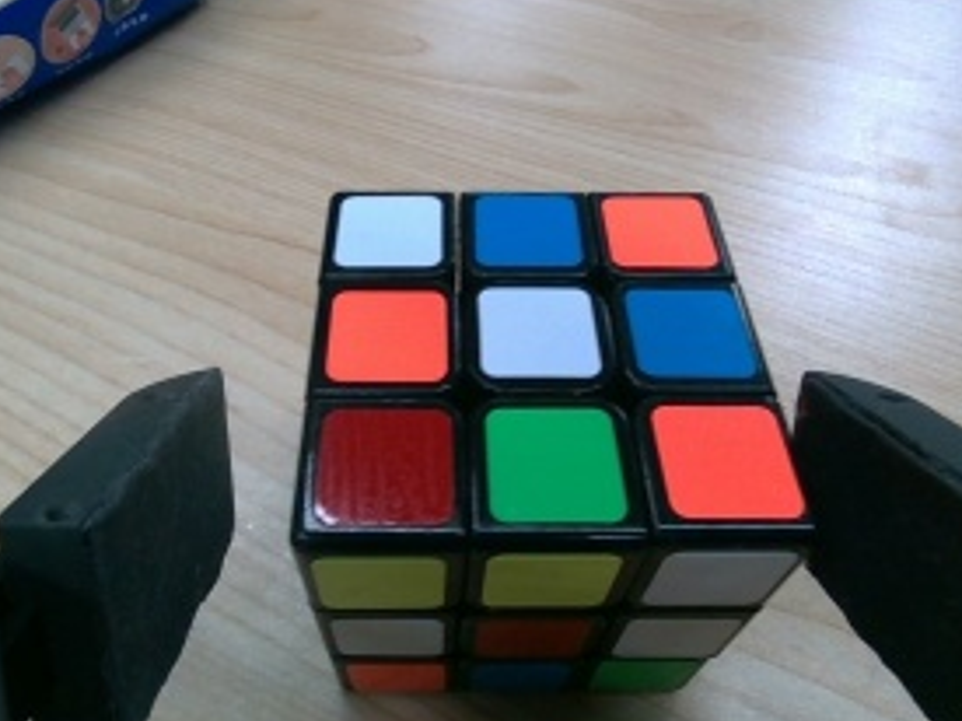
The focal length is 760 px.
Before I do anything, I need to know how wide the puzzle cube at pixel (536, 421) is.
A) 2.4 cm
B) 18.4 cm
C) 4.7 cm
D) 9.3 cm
C
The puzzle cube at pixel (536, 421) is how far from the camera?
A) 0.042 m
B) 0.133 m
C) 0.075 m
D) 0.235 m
C
